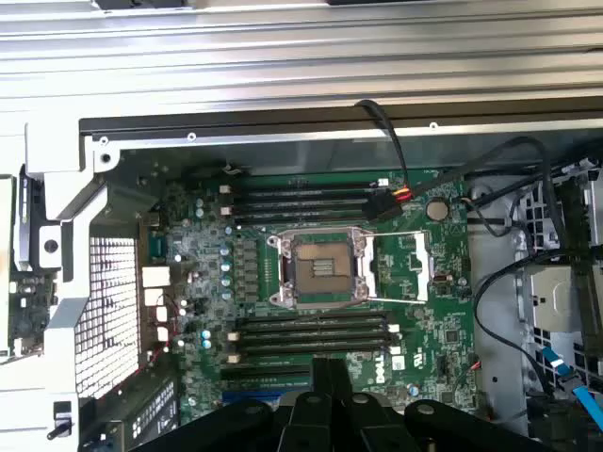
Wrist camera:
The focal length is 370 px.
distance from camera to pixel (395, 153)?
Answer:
Pixel (395, 153) sits about 12.1 in away.
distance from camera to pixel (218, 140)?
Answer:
Pixel (218, 140) sits about 8.3 in away.
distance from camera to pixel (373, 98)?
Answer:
Pixel (373, 98) sits about 14.9 in away.
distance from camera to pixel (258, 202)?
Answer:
Pixel (258, 202) sits about 14.2 in away.
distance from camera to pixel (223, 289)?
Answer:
Pixel (223, 289) sits about 14.2 in away.
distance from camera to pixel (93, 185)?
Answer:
Pixel (93, 185) sits about 8.6 in away.
